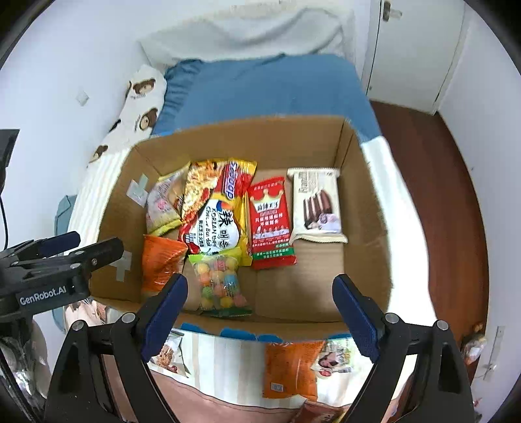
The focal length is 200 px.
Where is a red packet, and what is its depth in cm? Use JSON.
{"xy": [270, 221], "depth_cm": 27.9}
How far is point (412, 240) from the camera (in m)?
0.225
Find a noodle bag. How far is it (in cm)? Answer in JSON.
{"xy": [216, 211], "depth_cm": 27.0}
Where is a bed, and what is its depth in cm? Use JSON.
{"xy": [260, 87], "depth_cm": 90.2}
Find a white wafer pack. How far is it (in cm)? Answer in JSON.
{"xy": [317, 204], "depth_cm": 25.6}
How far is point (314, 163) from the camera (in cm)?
30.0
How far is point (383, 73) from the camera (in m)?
1.069
